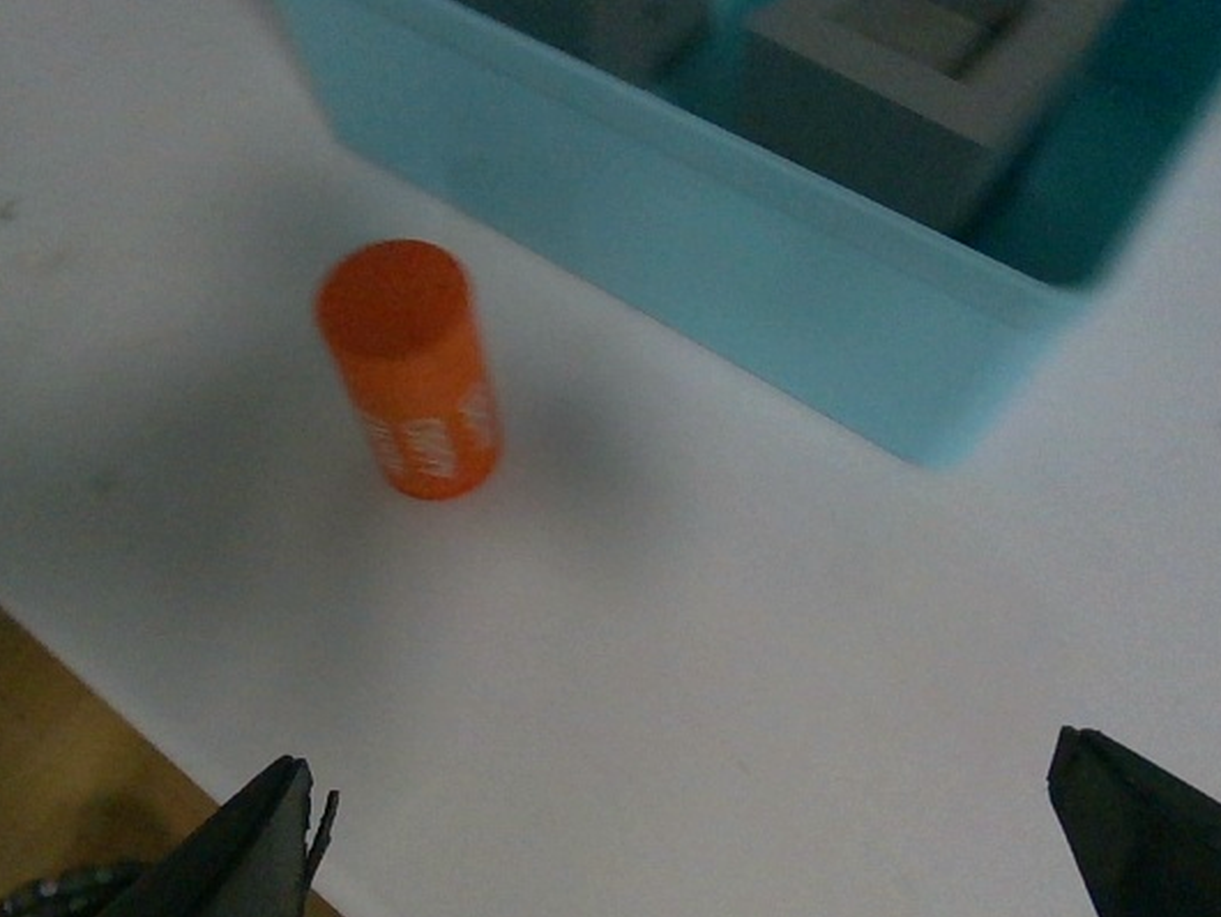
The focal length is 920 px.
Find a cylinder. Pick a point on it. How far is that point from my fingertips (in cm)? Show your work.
Where the fingertips would meet: pixel (642, 765), depth ≈ 10.0 cm
Cylinder: pixel (413, 372), depth ≈ 25.7 cm
Ahead = object depth - fingertip depth = 25.7 - 10.0 = 15.7 cm
Right of the fingertips ≈ -5.2 cm
Down from the fingertips ≈ -7.5 cm
Straight-line distance = √(ahead² + right² + down²) = √(15.7² + (-5.2)² + (-7.5)²) = 18.2 cm
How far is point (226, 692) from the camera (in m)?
0.298
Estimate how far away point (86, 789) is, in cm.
108.8
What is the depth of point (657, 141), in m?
0.268
